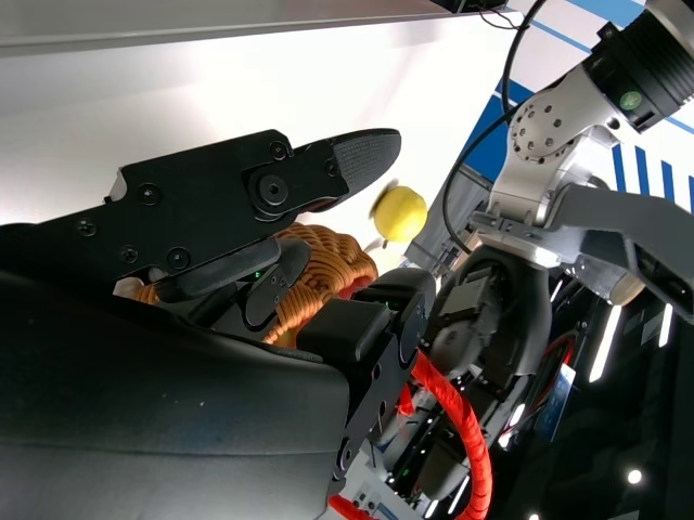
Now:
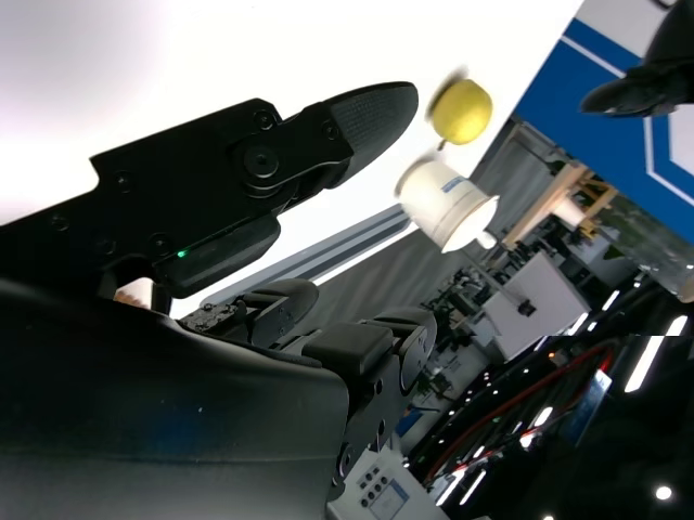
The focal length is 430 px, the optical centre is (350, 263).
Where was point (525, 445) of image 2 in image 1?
[504, 445]
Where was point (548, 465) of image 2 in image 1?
[527, 462]
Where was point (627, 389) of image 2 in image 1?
[591, 379]
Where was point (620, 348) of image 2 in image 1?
[580, 339]
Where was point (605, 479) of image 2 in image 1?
[581, 469]
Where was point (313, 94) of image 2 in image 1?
hidden
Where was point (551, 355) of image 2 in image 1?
hidden
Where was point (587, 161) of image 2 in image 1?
hidden
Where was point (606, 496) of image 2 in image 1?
[584, 486]
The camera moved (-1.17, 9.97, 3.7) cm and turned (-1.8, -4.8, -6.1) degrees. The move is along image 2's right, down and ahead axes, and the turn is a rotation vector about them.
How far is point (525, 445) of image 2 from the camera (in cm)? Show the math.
In image 1: (504, 445)
Lens distortion: small
Without the rotation = (504, 445) rotated by (1.8, 4.8, 6.1) degrees = (523, 452)
Shift in y = 452 - 445 = 7 px, too small to triangulate
Depth by eye ~ 447.0 cm
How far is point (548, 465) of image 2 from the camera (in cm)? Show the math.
In image 1: (527, 462)
Lens distortion: small
Without the rotation = (527, 462) rotated by (1.8, 4.8, 6.1) degrees = (545, 473)
Shift in y = 473 - 465 = 8 px, too small to triangulate
Depth by eye ~ 427.3 cm
